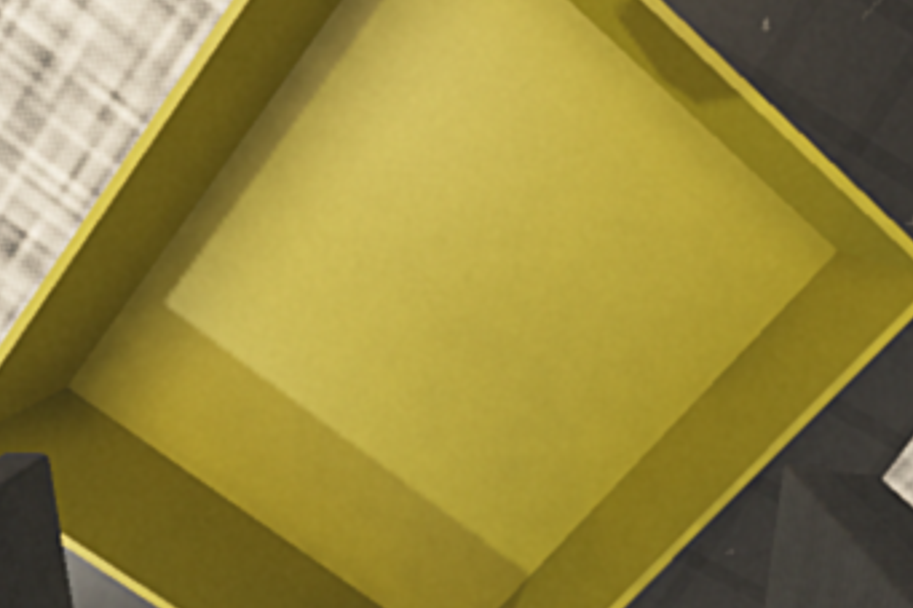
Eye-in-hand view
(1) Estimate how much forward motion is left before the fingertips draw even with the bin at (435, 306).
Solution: About 14.6 cm.
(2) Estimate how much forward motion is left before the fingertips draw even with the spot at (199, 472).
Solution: About 14.6 cm.
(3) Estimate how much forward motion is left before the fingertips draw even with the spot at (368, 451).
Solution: About 14.5 cm.
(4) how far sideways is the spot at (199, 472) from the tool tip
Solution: 9.6 cm left.
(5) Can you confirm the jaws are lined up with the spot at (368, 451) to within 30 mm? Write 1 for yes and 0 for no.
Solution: 0
